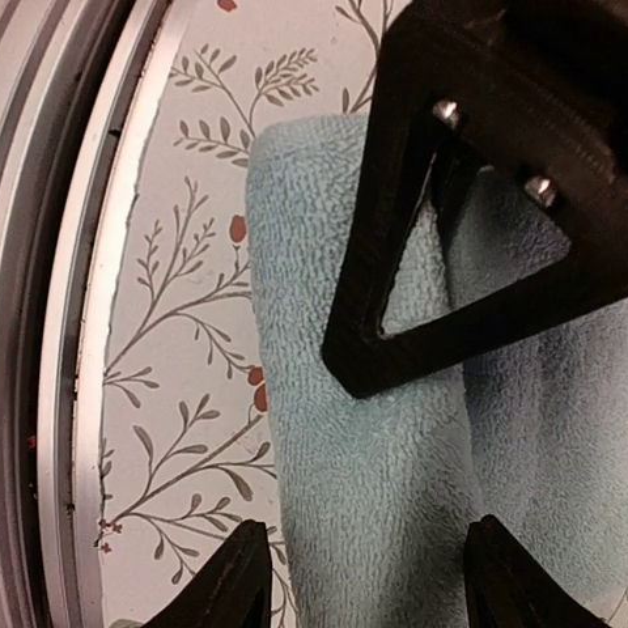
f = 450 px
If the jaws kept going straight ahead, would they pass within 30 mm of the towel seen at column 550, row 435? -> nope
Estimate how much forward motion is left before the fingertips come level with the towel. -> 37 mm along the approach axis.
